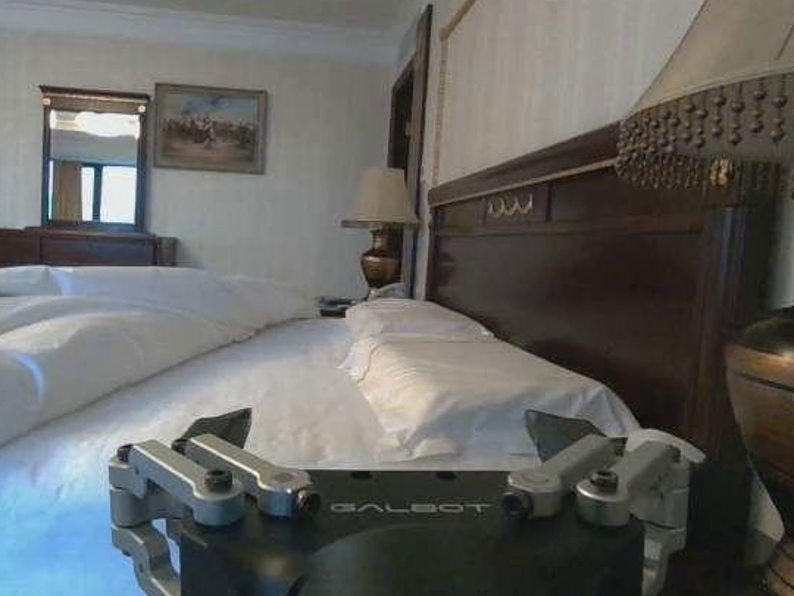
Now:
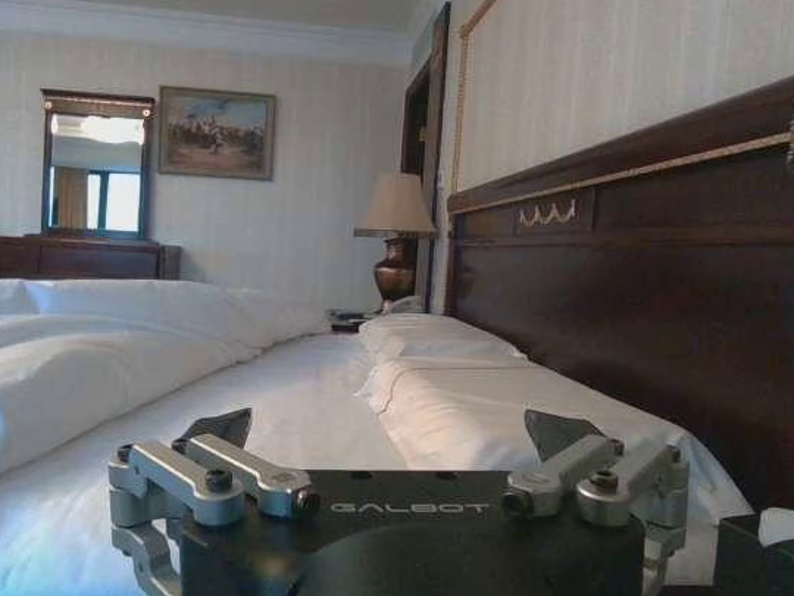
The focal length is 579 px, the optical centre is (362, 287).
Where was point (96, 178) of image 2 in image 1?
[90, 171]
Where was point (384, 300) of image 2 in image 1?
[370, 288]
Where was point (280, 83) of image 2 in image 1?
[271, 80]
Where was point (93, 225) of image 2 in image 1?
[88, 217]
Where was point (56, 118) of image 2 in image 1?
[54, 114]
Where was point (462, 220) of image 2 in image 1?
[441, 211]
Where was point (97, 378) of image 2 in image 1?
[115, 349]
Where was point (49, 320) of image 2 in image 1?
[71, 300]
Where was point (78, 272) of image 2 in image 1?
[78, 263]
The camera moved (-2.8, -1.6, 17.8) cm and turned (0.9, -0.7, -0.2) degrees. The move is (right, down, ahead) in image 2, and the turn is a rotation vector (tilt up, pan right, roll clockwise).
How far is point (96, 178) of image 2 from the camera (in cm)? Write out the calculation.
Match in image 1: (90, 171)
Lens distortion: small
With the camera's turn undone = (90, 171) rotated by (-0.9, 0.7, 0.2) degrees = (100, 180)
Shift in x = 100 - 96 = 4 px, too small to triangulate
Depth: about 398.1 cm
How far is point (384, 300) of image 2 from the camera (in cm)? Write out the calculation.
Match in image 1: (370, 288)
Lens distortion: small
With the camera's turn undone = (370, 288) rotated by (-0.9, 0.7, 0.2) degrees = (377, 297)
Shift in x = 377 - 384 = -7 px, too small to triangulate
Depth: about 300.7 cm
